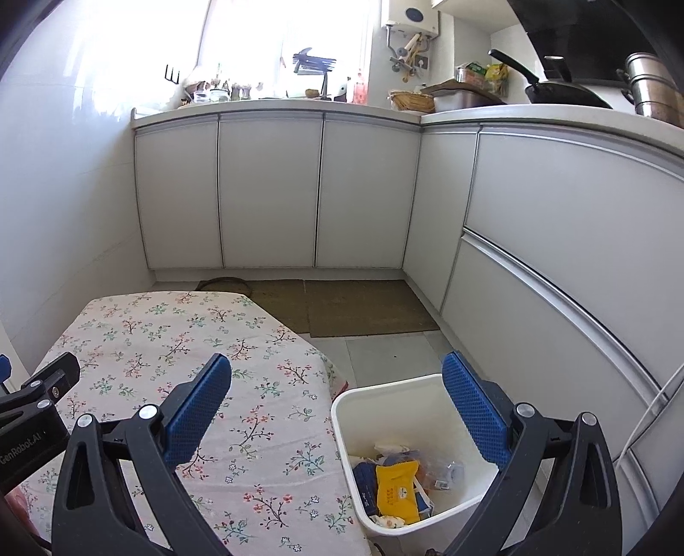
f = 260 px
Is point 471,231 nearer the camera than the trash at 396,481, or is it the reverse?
The trash at 396,481.
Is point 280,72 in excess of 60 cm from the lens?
Yes.
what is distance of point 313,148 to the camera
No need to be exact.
91 cm.
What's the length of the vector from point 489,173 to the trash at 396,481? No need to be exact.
74 cm.
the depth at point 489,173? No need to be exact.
58 cm.
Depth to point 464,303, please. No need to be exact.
73 cm.
